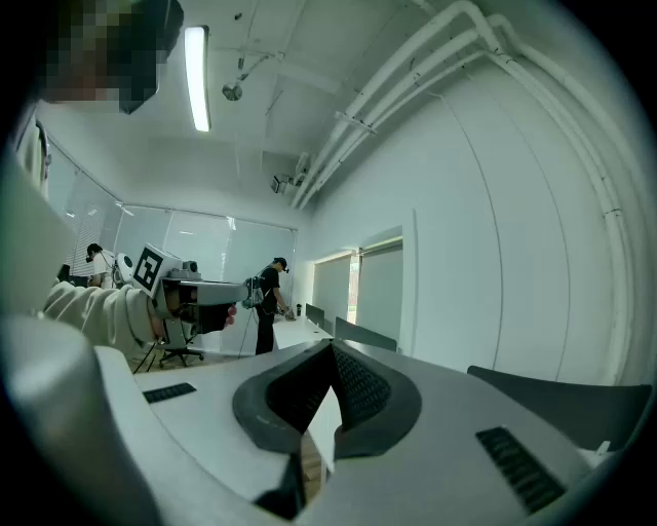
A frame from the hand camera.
Measured from the camera, the farther of point (262, 324) and point (232, 146) is point (232, 146).
Along the camera's viewing axis, point (213, 163) is 2.1 m out.
The picture puts point (224, 333) at a depth of 2.0 m.
